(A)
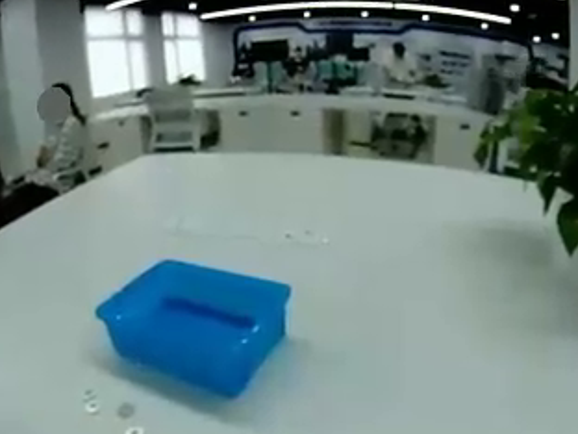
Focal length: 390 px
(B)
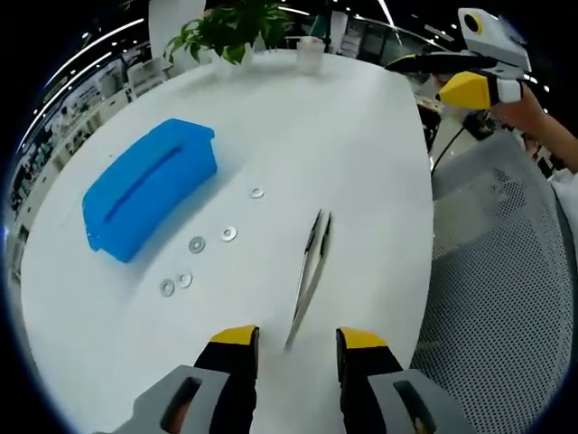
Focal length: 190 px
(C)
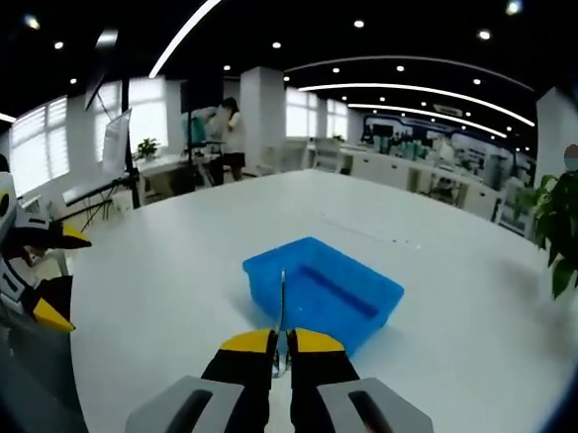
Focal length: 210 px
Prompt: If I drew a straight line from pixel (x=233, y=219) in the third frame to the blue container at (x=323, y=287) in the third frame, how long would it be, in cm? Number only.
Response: 30.6

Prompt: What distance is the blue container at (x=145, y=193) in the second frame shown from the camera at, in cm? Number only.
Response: 12.6

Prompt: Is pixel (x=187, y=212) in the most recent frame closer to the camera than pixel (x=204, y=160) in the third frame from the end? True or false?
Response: True.

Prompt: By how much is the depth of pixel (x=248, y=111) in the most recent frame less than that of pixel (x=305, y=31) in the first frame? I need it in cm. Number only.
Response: 150.0

